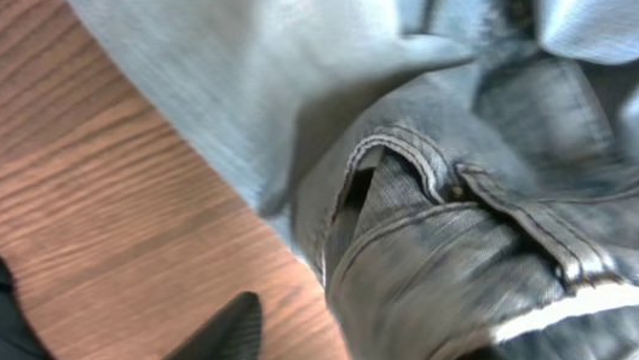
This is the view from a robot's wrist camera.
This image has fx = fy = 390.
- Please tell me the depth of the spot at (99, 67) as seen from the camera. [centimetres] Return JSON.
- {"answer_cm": 17.7}
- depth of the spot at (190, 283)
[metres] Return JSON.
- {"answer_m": 0.262}
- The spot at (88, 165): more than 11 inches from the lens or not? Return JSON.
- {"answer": false}
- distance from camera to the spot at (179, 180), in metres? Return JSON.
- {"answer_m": 0.216}
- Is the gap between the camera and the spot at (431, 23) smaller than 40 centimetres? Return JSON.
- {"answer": true}
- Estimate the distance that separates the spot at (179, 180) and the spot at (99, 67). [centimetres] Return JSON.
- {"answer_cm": 6.7}
